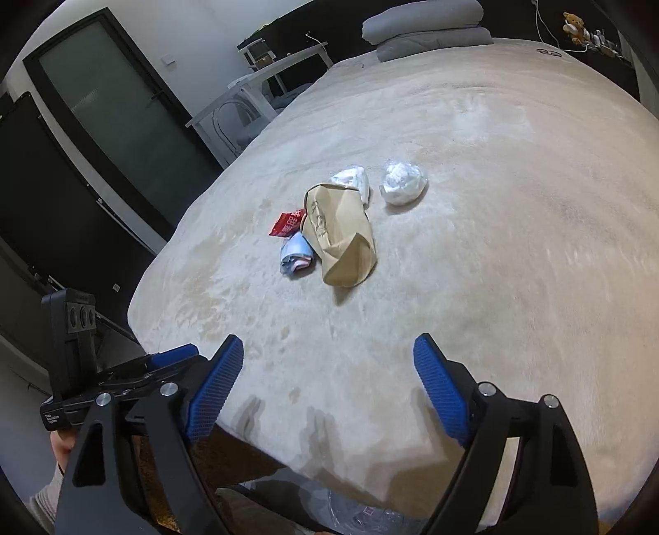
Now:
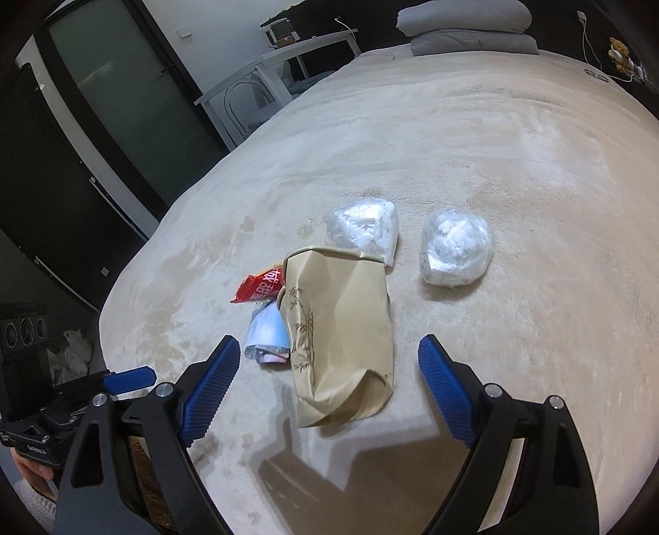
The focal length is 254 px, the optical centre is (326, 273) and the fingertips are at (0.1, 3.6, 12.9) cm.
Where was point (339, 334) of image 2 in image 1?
[339, 225]
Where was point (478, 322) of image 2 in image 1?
[420, 216]
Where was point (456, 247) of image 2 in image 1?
[396, 177]
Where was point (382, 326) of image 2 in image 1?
[362, 220]
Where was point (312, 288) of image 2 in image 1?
[322, 202]
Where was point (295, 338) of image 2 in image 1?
[317, 223]
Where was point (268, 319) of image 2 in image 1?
[295, 240]
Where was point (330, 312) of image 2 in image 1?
[333, 215]
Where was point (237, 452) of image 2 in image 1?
[277, 345]
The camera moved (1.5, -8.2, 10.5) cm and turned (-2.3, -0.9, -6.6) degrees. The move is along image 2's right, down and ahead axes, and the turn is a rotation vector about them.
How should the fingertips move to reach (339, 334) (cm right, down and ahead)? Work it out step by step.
Match in image 1: (339, 225)
Lens distortion: small
Without the rotation = (339, 225) rotated by (2.3, 0.9, 6.6) degrees = (349, 216)
Parallax in y = 216 - 334 = -118 px
Pixels from centre = 216 - 273 = -57 px
Depth = (focal length * move down - pixels from centre * move ahead) / parallax = (254 * (-8.2) - (-57) * 10.5) / (-118) = (-2082.8 - (-598.5)) / (-118) = -1484.3 / (-118) = 12.6 cm
Right of the camera = (x - centre x) * depth / focal length = (339 - 326) * 12.6 / 254 = 0.6 cm
Down from the camera = (y - centre y) * depth / focal length = (334 - 273) * 12.6 / 254 = 3.0 cm
From the fingertips = (right, down, depth) - fingertips = (0.6, 3.0, 12.6) - (0.1, 3.6, 12.9) = (0.5, -0.6, -0.3) cm
Is that point where the fingertips would close? yes
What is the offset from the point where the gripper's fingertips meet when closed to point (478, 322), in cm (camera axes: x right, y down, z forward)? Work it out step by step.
Match in image 1: (420, 216)
Lens distortion: too large to triangulate
Depth ~ 12.7 cm
Right of the camera ~ 8.9 cm
Down from the camera ~ 2.9 cm
From the fingertips = (right, down, depth) - fingertips = (8.9, 2.9, 12.7) - (0.1, 3.6, 12.9) = (8.8, -0.7, -0.2) cm
Is that point where the fingertips would close? no
